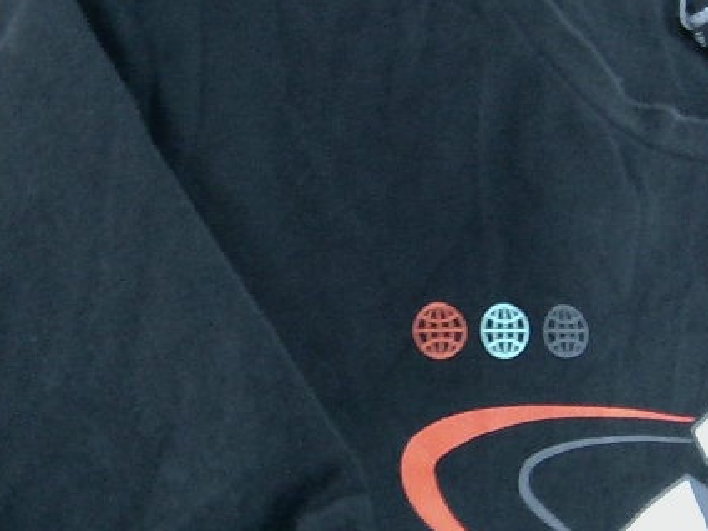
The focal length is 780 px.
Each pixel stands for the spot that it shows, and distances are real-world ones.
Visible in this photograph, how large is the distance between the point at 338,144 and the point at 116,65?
2.92 inches

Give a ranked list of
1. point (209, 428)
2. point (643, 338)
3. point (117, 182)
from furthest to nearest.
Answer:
point (643, 338), point (117, 182), point (209, 428)

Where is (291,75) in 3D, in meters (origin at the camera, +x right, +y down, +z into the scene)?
(-0.021, -0.063, 0.262)

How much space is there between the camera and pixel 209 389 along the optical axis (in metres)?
0.183

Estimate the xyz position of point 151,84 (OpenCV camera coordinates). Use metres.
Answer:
(-0.062, -0.055, 0.239)

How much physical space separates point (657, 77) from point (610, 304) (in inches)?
3.80

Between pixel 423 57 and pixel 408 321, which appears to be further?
pixel 423 57

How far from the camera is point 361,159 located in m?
0.263

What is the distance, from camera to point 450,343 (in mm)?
251

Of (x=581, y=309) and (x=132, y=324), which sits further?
(x=581, y=309)

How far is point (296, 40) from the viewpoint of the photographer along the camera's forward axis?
0.266 meters

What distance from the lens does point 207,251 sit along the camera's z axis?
0.658 ft

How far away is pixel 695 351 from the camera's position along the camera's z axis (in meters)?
0.279

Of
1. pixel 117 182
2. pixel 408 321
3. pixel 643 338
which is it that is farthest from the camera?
pixel 643 338

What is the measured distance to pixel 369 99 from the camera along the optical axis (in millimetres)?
270

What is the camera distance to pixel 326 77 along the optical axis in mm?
267

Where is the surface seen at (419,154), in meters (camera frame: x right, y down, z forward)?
(0.022, -0.037, 0.269)

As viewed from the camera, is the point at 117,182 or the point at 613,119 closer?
the point at 117,182

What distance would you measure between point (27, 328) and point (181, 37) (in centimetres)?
11.0

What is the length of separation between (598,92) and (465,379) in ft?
0.384

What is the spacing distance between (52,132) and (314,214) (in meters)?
0.084

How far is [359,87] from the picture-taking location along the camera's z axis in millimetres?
270

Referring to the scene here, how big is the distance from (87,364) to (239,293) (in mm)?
41
